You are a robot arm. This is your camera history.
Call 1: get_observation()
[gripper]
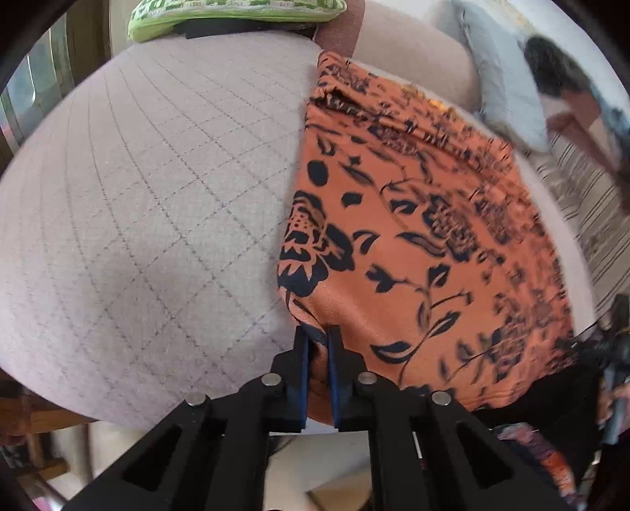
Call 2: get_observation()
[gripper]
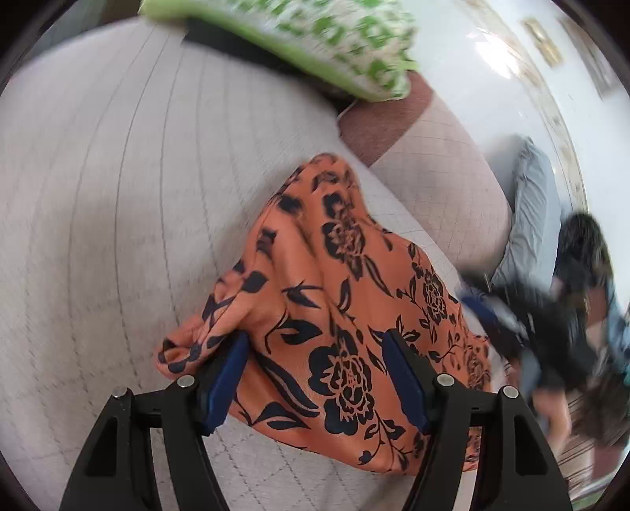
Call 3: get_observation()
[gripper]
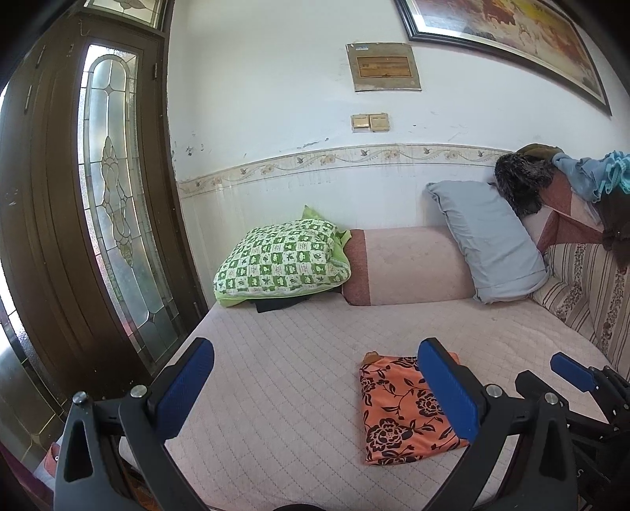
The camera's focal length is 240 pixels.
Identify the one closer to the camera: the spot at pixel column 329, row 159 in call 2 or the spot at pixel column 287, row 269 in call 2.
the spot at pixel column 287, row 269 in call 2
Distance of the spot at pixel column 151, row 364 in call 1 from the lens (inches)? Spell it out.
four inches
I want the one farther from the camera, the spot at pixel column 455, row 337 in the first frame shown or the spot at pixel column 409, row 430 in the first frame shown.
the spot at pixel column 455, row 337 in the first frame shown
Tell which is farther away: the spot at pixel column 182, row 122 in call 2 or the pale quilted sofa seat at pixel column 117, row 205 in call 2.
the spot at pixel column 182, row 122 in call 2
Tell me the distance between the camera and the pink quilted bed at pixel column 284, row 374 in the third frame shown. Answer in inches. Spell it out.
twenty-five inches
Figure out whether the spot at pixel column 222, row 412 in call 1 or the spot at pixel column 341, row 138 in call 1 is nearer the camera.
the spot at pixel column 222, row 412 in call 1
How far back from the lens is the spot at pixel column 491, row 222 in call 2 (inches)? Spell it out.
eighteen inches
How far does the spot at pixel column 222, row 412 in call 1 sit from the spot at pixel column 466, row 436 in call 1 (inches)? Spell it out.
three inches
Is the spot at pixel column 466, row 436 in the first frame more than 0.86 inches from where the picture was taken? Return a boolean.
true
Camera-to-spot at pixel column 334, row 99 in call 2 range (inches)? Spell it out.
fifteen inches
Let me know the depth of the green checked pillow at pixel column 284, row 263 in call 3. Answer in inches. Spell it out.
thirty-one inches
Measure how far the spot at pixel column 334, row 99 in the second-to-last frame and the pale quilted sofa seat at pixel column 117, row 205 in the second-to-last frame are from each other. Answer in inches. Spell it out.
seventeen inches
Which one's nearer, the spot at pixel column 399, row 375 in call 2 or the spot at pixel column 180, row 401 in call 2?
the spot at pixel column 180, row 401 in call 2
